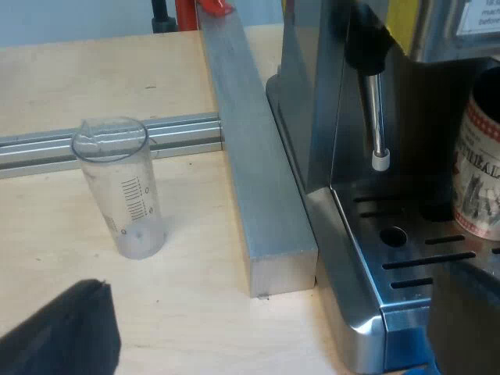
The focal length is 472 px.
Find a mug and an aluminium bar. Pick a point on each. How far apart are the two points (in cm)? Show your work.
Mug: pixel (480, 183), depth ≈ 29.8 cm
Aluminium bar: pixel (250, 156), depth ≈ 40.2 cm
Difference in the image plane ≈ 14.8 cm
Depth difference = 40.2 − 29.8 = 10.4 cm
Straight-line distance = √(difference in the image plane² + depth difference²) = √(14.8² + 10.4²) = 18.1 cm
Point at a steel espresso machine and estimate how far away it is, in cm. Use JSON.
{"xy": [312, 94], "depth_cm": 32.8}
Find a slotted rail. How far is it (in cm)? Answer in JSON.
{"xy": [47, 144], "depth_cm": 47.1}
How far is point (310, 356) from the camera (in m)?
0.330
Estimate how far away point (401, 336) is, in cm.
29.0
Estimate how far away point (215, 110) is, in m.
0.507
